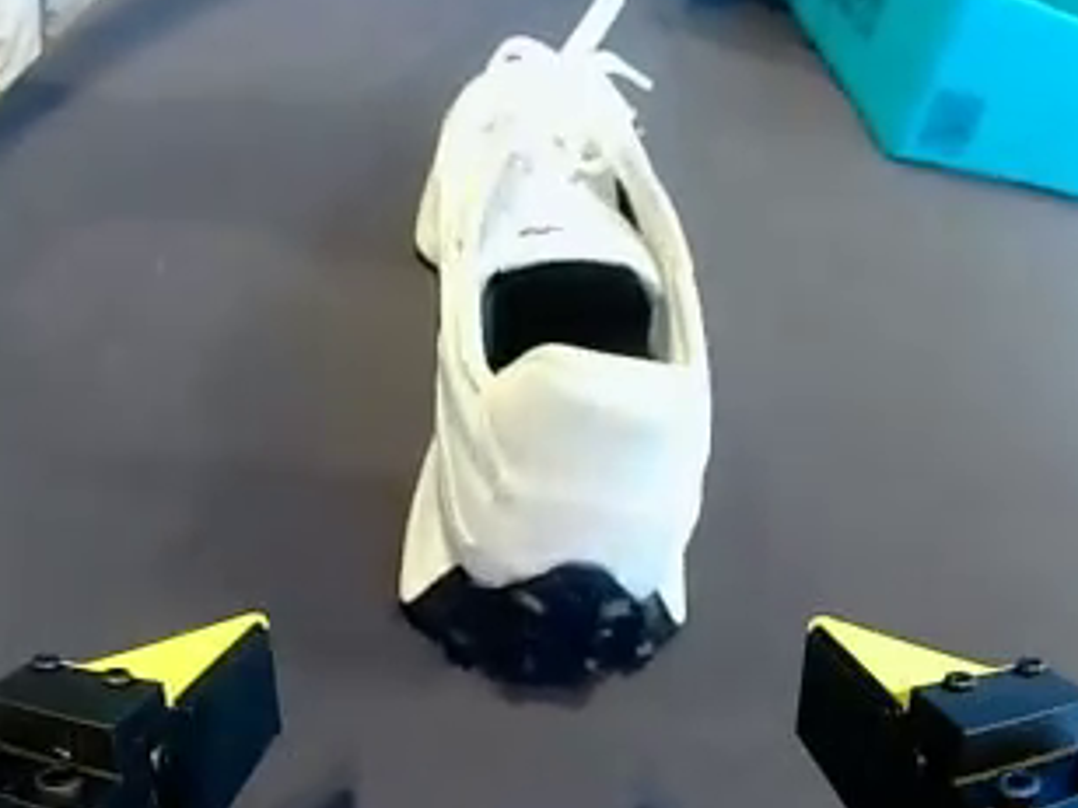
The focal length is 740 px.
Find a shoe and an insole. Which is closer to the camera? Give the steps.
Shoe: pixel (558, 491), depth ≈ 15.6 cm
Insole: pixel (589, 306), depth ≈ 21.7 cm
Comparison: 15.6 < 21.7
Closer: shoe
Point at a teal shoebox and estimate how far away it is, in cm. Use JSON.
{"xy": [988, 61], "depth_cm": 37.9}
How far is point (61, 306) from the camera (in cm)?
29.5
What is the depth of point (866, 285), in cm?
35.7
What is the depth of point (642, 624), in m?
0.199
